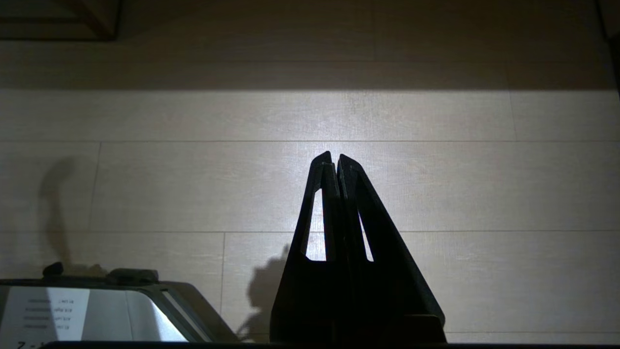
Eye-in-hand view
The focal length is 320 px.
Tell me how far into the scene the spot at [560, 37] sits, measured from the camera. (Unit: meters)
0.743
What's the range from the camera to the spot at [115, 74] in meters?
0.714
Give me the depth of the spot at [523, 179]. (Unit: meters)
0.669
